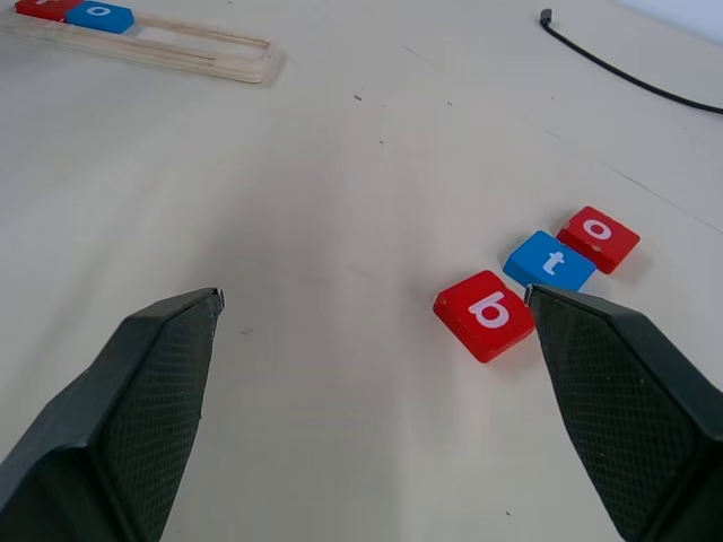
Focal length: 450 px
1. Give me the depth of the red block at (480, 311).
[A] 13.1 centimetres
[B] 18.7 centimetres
B
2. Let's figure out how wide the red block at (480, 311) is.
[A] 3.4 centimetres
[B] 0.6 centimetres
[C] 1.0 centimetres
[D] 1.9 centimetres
A
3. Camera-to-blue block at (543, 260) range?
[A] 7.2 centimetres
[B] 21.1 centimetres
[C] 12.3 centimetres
B
